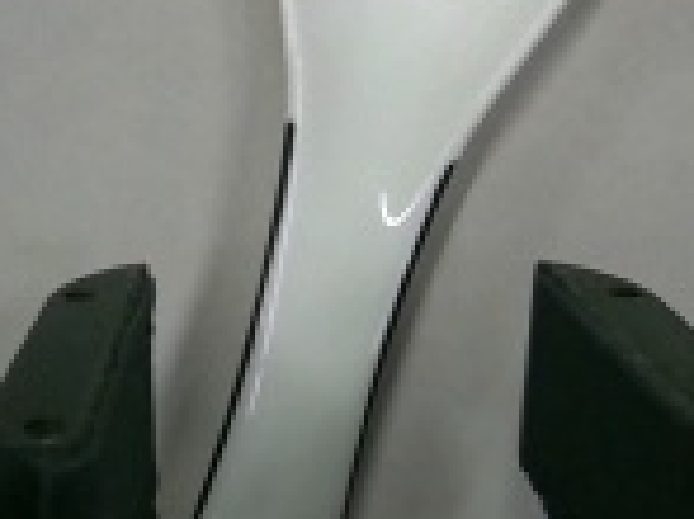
Estimate depth: point (540, 49). Answer in inches. approximately 5.2 inches
camera to point (210, 290) distance pls
Answer in inches. approximately 4.8 inches
How long would a straight line from point (616, 82) to point (219, 162) be in inches? approximately 2.0 inches
Can you tell if point (658, 285) is more than 3 inches away from the camera? yep
how far away is point (25, 516) from the camera in this shot
Answer in inches. approximately 2.6 inches
If I'm looking through this camera, how far away is point (219, 162) in inches? approximately 4.9 inches
